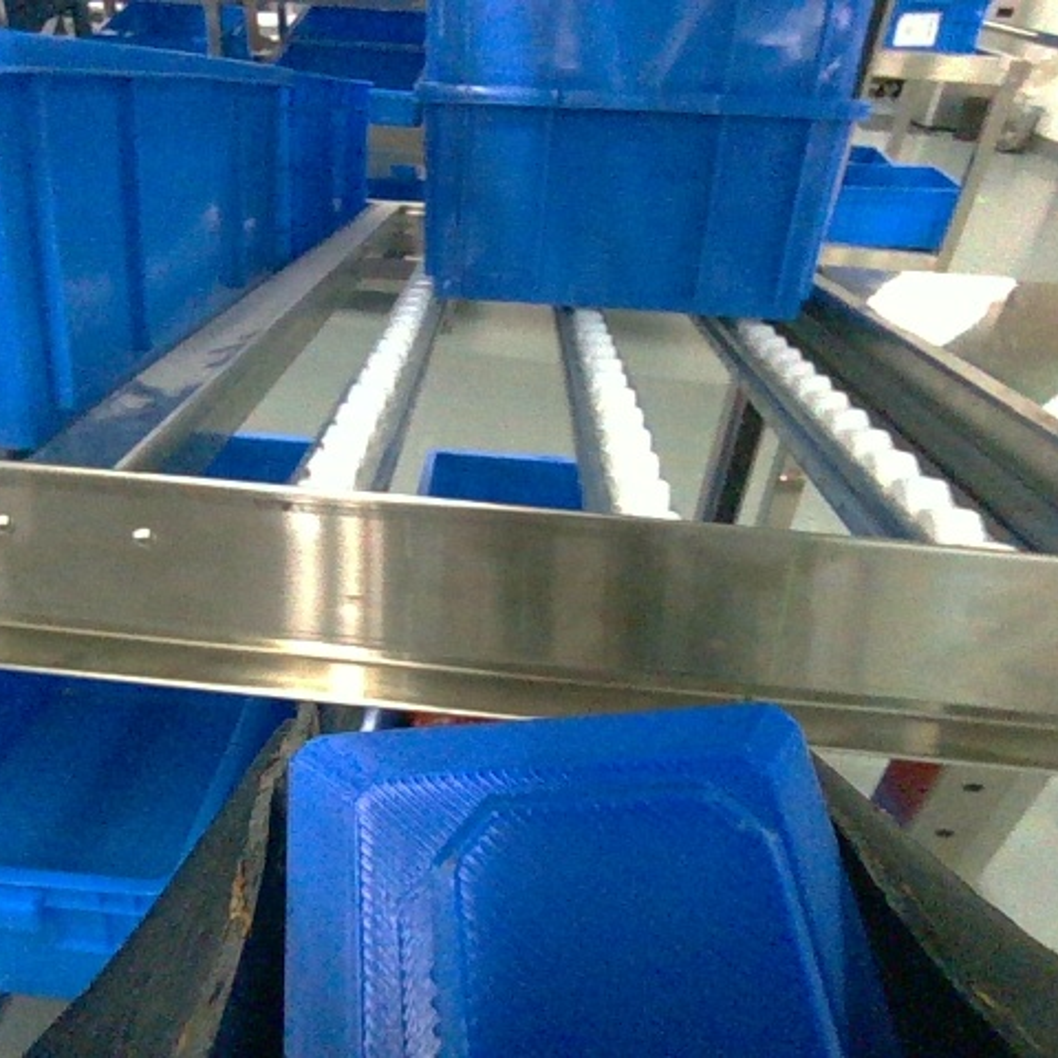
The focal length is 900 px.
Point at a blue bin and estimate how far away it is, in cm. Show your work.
Location: (609, 882)
Edges: (289, 881), (845, 881)
Size in the image = 845 − 289 = 556 px
Physical size ≈ 4.3 cm
Depth = focal length × physical size ÷ size in the image = 900 × 4.3 ÷ 556 = 7.0 cm
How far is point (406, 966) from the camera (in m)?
0.062
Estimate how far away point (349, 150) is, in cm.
99.5
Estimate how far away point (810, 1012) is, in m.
0.063
